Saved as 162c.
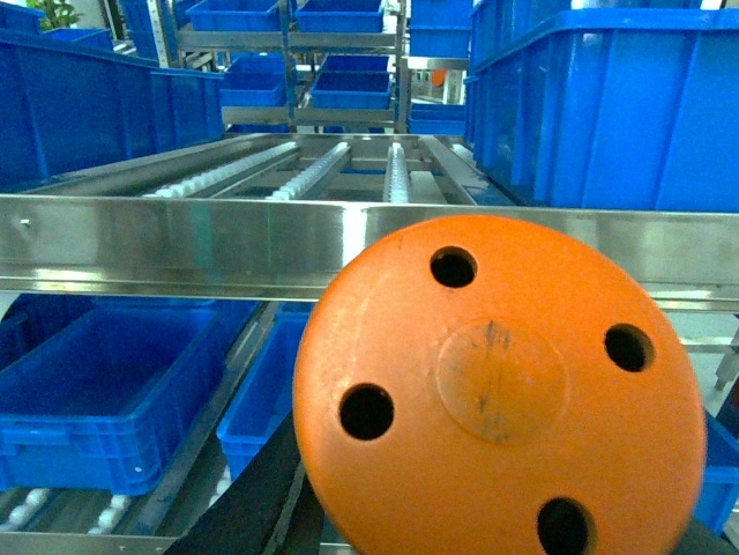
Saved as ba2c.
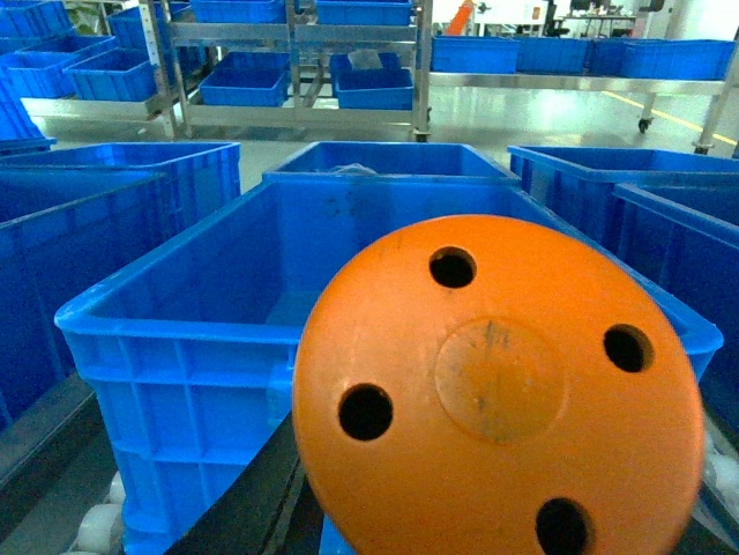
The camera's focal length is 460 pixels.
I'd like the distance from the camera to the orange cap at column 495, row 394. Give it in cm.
Around 6.9 cm.
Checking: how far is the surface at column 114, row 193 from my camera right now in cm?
Around 51.4 cm.
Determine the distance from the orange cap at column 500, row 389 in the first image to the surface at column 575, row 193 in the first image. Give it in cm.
Around 39.5 cm.
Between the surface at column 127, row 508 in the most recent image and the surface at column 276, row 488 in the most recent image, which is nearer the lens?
The surface at column 276, row 488 in the most recent image.
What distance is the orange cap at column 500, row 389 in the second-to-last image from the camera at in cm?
Around 7.0 cm.
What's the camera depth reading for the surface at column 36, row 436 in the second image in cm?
Around 34.6 cm.
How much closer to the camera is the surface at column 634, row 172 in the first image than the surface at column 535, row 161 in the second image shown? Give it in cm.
45.5 cm.
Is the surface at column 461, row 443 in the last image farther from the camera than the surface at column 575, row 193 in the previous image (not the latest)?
No.
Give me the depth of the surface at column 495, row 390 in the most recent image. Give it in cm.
Around 6.9 cm.
